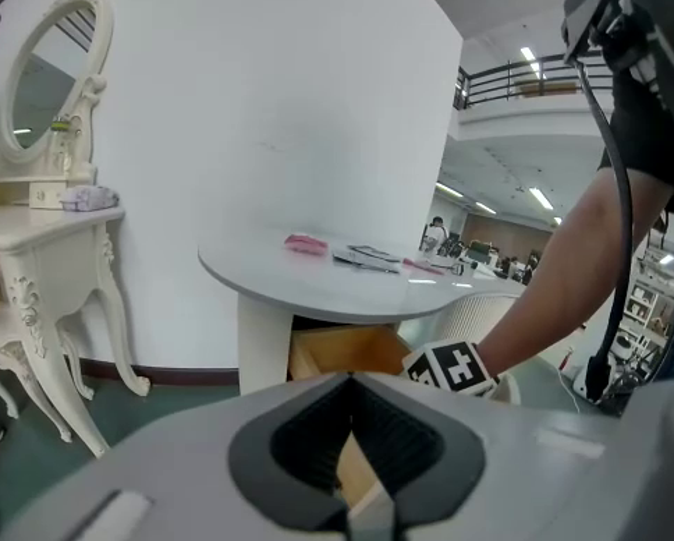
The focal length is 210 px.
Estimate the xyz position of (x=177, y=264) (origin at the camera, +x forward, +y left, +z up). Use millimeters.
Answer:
(642, 553, 23)

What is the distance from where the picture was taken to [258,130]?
60.2cm

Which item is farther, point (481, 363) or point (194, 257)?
point (194, 257)

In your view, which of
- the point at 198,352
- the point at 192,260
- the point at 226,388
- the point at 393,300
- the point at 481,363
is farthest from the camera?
the point at 226,388

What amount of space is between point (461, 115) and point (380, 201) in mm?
2951

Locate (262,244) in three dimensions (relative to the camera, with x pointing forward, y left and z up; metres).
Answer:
(0.438, 0.159, 0.055)

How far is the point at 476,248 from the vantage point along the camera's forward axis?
16.210ft

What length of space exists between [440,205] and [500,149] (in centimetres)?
230.8

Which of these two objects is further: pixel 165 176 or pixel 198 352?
pixel 198 352

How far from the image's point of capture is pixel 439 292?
372mm

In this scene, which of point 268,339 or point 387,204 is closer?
point 268,339

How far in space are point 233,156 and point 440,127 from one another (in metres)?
0.930

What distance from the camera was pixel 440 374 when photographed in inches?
7.21

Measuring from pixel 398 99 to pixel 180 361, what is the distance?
1.439 m

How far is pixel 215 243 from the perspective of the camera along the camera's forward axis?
0.367 m

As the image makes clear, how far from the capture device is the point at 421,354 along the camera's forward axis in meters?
0.211

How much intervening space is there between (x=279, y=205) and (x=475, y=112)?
3.211m

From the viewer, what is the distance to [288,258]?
37.3cm

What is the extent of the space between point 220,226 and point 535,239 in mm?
6802

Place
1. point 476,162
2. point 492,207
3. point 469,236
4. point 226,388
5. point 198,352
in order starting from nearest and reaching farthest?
point 198,352, point 226,388, point 476,162, point 492,207, point 469,236

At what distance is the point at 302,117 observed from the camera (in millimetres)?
636

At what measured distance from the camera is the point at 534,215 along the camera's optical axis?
4.188 metres

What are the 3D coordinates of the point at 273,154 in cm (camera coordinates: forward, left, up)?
(64.8, 21.6, 39.0)
